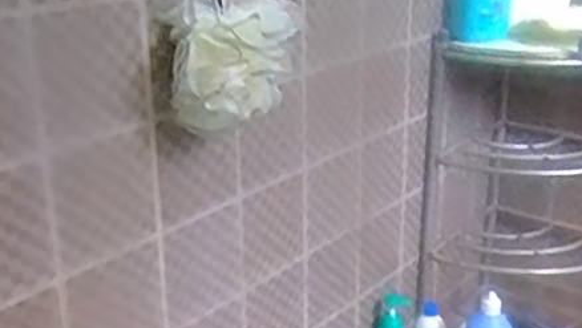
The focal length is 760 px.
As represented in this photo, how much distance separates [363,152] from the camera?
4.200 ft

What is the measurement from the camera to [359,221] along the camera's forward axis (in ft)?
4.330

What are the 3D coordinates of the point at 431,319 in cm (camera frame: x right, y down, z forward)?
(26.1, 29.0, 142.9)

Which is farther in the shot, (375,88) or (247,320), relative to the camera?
(375,88)

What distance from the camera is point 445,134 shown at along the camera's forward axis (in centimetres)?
148.2

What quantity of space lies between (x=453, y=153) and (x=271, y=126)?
566mm

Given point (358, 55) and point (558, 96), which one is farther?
point (558, 96)

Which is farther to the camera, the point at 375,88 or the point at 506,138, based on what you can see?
the point at 506,138

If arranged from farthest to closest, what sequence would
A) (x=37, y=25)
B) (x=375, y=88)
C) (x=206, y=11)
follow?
(x=375, y=88), (x=206, y=11), (x=37, y=25)

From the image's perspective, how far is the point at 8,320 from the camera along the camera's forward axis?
80.1 centimetres

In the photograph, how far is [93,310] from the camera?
35.22 inches

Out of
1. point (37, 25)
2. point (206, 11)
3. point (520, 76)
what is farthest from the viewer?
point (520, 76)

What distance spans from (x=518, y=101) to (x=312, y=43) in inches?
27.33

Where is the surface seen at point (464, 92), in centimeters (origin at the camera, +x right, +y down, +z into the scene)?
(33.6, -13.9, 148.6)

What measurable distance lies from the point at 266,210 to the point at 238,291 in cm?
12.3

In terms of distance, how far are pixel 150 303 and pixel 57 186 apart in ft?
0.812

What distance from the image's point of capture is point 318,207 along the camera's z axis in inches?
47.64

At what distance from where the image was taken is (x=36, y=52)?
73.4 cm

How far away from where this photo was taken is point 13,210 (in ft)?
2.465

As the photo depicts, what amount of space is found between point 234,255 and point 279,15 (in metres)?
0.380

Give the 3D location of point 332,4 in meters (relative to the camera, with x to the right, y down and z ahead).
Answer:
(0.061, -0.232, 1.106)

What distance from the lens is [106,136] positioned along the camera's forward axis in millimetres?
825

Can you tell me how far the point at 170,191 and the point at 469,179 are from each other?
85.4 centimetres
